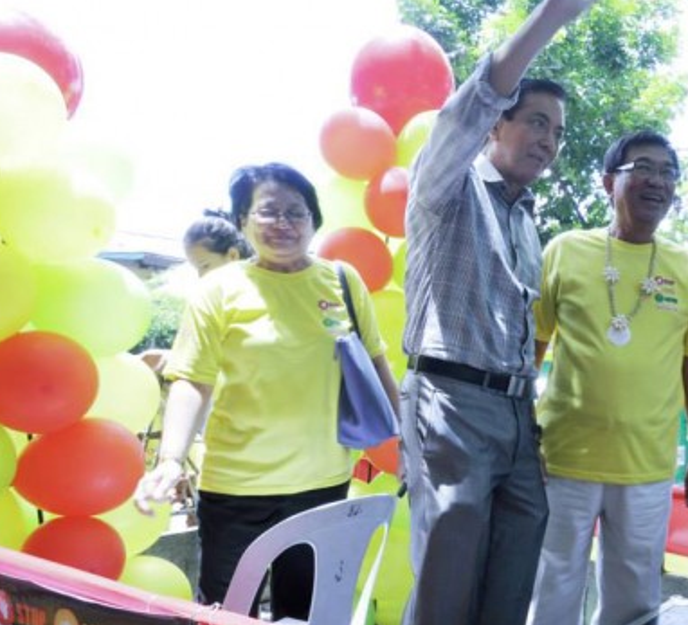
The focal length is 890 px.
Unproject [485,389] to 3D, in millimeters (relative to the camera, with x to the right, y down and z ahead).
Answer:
(378, 207, 2348)

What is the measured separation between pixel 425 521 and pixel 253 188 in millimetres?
1152

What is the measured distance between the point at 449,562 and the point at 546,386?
84 cm

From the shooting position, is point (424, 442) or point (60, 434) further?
point (60, 434)

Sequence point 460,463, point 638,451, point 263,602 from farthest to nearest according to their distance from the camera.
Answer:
point 263,602 → point 638,451 → point 460,463

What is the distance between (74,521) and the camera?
9.89ft

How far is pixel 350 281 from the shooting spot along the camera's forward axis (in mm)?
2912

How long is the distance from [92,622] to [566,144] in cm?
1328

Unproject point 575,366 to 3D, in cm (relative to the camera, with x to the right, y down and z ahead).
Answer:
(73, 17, 277)

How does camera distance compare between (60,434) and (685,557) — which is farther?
(685,557)

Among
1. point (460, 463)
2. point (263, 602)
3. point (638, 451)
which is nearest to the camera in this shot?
point (460, 463)

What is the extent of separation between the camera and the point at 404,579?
3.64 metres

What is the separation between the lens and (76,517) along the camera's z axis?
3.03 meters

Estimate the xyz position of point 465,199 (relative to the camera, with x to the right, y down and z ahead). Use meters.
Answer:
(0.32, -0.30, 2.37)

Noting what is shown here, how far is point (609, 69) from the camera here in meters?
13.9

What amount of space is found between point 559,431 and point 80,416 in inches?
62.2

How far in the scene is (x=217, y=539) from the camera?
2623mm

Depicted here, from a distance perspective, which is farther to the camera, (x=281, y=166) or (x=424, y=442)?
(x=281, y=166)

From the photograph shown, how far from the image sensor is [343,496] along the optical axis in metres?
2.84

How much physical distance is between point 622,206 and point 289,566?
5.07 ft

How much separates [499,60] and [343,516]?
1189mm

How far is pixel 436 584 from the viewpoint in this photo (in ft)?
7.43

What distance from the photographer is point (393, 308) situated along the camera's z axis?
3.88 metres
